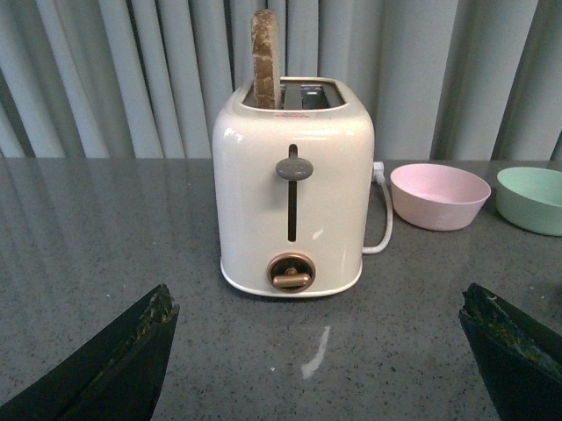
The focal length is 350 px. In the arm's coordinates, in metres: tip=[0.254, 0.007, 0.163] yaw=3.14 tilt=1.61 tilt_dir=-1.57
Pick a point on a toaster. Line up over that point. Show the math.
Toaster: pixel (293, 164)
Going straight down, the gripper lands: below the picture
Error right in the picture ≈ 0.000 m
Error up in the picture ≈ 0.130 m
Picture right, in the arm's axes = (cos(yaw), sin(yaw)) = (cos(3.14), sin(3.14)) = (-1.000, 0.002)
Picture up, in the arm's axes = (-sin(yaw), cos(yaw)) = (-0.002, -1.000)
Move = error right * picture right + error up * picture up = 0.000 * (-1.000, 0.002) + 0.130 * (-0.002, -1.000) = (0.000, -0.130) m
Target = tip + move = (0.254, 0.007) + (0.000, -0.130) = (0.254, -0.123) m
Distance to move = sqrt(0.000^2 + (-0.130)^2) = 0.130 m
Lined up before the move (within 0.02 m)? 0.130 >= 0.02, so no
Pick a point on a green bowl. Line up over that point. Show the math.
Green bowl: pixel (518, 203)
Going straight down, the gripper lands: below the picture
Error right in the picture ≈ 0.276 m
Error up in the picture ≈ 0.289 m
Picture right, in the arm's axes = (cos(yaw), sin(yaw)) = (cos(3.14), sin(3.14)) = (-1.000, 0.002)
Picture up, in the arm's axes = (-sin(yaw), cos(yaw)) = (-0.002, -1.000)
Move = error right * picture right + error up * picture up = 0.276 * (-1.000, 0.002) + 0.289 * (-0.002, -1.000) = (-0.277, -0.288) m
Target = tip + move = (0.254, 0.007) + (-0.277, -0.288) = (-0.023, -0.281) m
Distance to move = sqrt((-0.277)^2 + (-0.288)^2) = 0.400 m
Lined up before the move (within 0.02 m)? 0.400 >= 0.02, so no
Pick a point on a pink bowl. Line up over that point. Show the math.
Pink bowl: pixel (445, 188)
Going straight down, the gripper lands: below the picture
Error right in the picture ≈ 0.221 m
Error up in the picture ≈ 0.361 m
Picture right, in the arm's axes = (cos(yaw), sin(yaw)) = (cos(3.14), sin(3.14)) = (-1.000, 0.002)
Picture up, in the arm's axes = (-sin(yaw), cos(yaw)) = (-0.002, -1.000)
Move = error right * picture right + error up * picture up = 0.221 * (-1.000, 0.002) + 0.361 * (-0.002, -1.000) = (-0.222, -0.361) m
Target = tip + move = (0.254, 0.007) + (-0.222, -0.361) = (0.032, -0.354) m
Distance to move = sqrt((-0.222)^2 + (-0.361)^2) = 0.424 m
Lined up before the move (within 0.02 m)? 0.424 >= 0.02, so no
